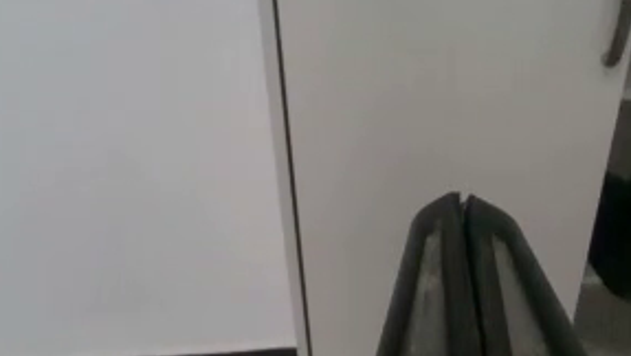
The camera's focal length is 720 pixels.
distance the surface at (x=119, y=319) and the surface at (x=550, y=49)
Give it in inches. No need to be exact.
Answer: 29 inches
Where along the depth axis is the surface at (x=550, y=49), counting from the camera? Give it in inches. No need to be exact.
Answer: 20 inches
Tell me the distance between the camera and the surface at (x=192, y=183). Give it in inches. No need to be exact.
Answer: 36 inches
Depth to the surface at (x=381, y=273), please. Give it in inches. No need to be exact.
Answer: 24 inches
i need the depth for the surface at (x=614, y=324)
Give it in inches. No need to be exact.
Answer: 37 inches
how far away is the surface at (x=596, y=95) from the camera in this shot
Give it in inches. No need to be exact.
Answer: 21 inches
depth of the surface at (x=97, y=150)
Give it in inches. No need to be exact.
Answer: 35 inches
